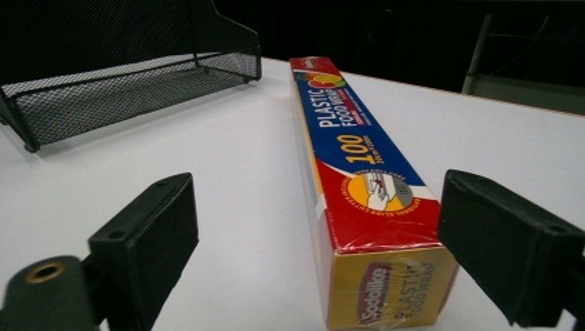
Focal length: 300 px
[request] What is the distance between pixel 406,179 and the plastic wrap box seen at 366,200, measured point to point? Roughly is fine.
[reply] 3 cm
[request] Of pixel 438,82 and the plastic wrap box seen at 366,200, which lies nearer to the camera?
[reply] the plastic wrap box seen at 366,200
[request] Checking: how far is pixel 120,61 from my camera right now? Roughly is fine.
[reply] 60 cm
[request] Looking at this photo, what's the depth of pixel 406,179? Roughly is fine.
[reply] 15 cm
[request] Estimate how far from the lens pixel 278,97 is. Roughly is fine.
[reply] 43 cm
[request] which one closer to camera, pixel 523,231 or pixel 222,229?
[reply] pixel 523,231
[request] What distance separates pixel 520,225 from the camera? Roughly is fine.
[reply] 7 cm
